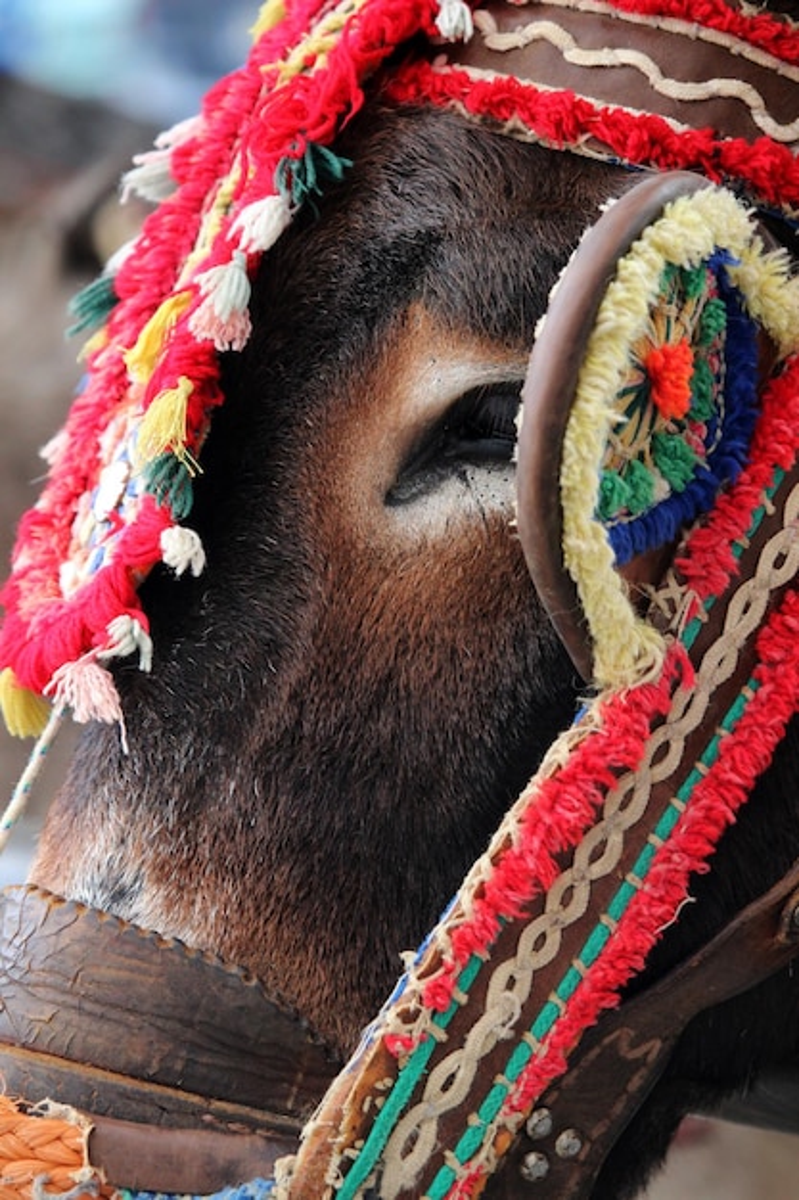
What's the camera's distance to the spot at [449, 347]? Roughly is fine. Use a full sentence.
From the viewpoint of this photo, the spot at [449, 347] is 0.64 m away.
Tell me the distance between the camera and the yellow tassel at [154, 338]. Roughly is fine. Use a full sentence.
From where the picture was taken, the yellow tassel at [154, 338] is about 0.67 m away.
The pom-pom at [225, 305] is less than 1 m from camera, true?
Yes.
